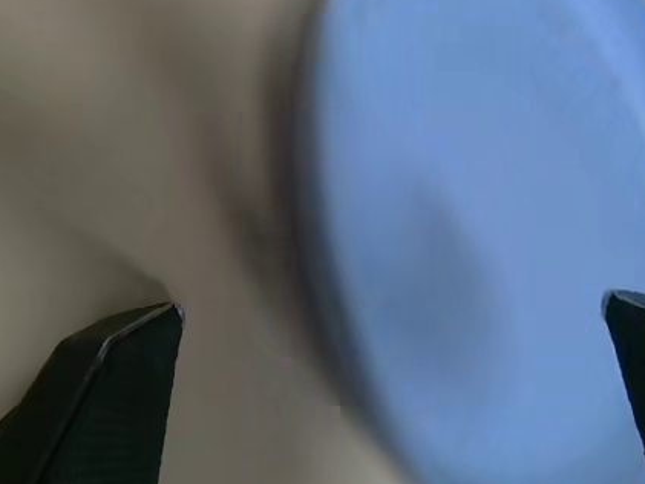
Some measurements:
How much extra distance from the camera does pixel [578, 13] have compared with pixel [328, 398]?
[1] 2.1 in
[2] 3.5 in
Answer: 2
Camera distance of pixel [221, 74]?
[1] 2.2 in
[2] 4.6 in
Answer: 2
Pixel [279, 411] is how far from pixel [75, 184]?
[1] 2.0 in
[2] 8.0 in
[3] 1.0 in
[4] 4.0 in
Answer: 1
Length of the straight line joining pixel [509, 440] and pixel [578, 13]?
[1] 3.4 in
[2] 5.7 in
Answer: 2
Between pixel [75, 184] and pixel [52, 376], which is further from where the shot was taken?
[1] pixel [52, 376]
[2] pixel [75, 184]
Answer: 2
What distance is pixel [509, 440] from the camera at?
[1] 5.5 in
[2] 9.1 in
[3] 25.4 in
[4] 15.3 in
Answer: 1
